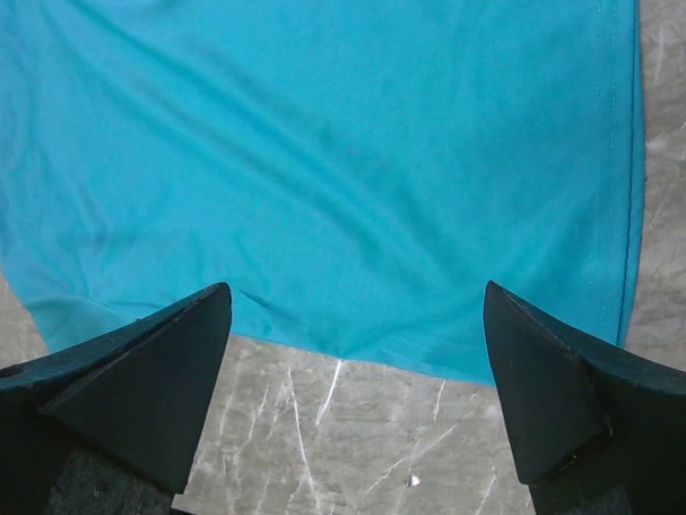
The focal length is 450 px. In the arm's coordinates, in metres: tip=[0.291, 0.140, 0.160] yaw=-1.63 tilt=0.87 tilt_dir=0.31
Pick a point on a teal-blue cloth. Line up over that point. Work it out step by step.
Teal-blue cloth: at (355, 147)
Going straight down, the gripper lands at: (455, 253)
Offset right in the image: about -0.069 m
Offset up in the image: about 0.070 m
Image right, in the arm's axes = (cos(yaw), sin(yaw)) = (cos(-1.63), sin(-1.63)) = (-0.059, -0.998)
Image up, in the arm's axes = (-sin(yaw), cos(yaw)) = (0.998, -0.059)
Move = offset right * image right + offset up * image up = -0.069 * (-0.059, -0.998) + 0.070 * (0.998, -0.059) = (0.074, 0.065) m
New position = tip + move = (0.291, 0.140) + (0.074, 0.065) = (0.365, 0.205) m
Length of the move = sqrt(0.074^2 + 0.065^2) = 0.098 m
Lined up before moving (within 0.02 m)? 0.098 >= 0.02, so no
